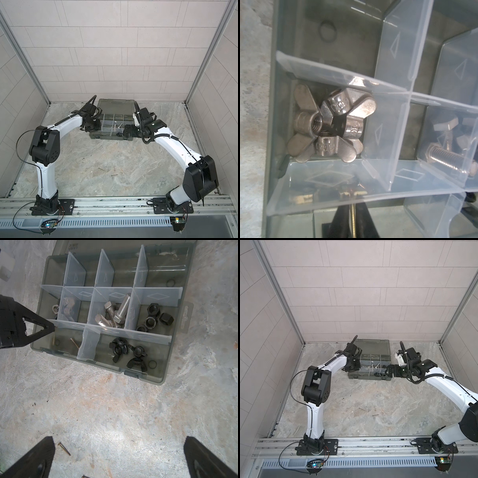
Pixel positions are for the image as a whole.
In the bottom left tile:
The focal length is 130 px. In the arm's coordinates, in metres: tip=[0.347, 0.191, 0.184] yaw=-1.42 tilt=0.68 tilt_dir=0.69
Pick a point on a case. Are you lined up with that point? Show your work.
Case: pixel (165, 372)
Going straight down, the gripper lands at: (151, 405)
Error right in the image ≈ 0.028 m
Error up in the image ≈ 0.054 m
Image right, in the arm's axes = (cos(yaw), sin(yaw)) = (cos(-1.42), sin(-1.42)) = (0.150, -0.989)
Image up, in the arm's axes = (-sin(yaw), cos(yaw)) = (0.989, 0.150)
Move = error right × image right + error up × image up = 0.028 × (0.150, -0.989) + 0.054 × (0.989, 0.150) = (0.058, -0.020) m
New position = tip + move = (0.347, 0.191) + (0.058, -0.020) = (0.405, 0.171) m
Distance to move = √(0.058² + (-0.020)²) = 0.061 m
Lined up (within 0.02 m)? 0.061 ≥ 0.02, so no
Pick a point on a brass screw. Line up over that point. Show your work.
Brass screw: pixel (53, 340)
Going straight down, the gripper lands at: (151, 405)
Error right in the image ≈ -0.242 m
Error up in the image ≈ 0.143 m
Image right, in the arm's axes = (cos(yaw), sin(yaw)) = (cos(-1.42), sin(-1.42)) = (0.150, -0.989)
Image up, in the arm's axes = (-sin(yaw), cos(yaw)) = (0.989, 0.150)
Move = error right × image right + error up × image up = -0.242 × (0.150, -0.989) + 0.143 × (0.989, 0.150) = (0.105, 0.261) m
New position = tip + move = (0.347, 0.191) + (0.105, 0.261) = (0.452, 0.452) m
Distance to move = √(0.105² + 0.261²) = 0.281 m
Lined up already (within 0.02 m)? 0.281 ≥ 0.02, so no
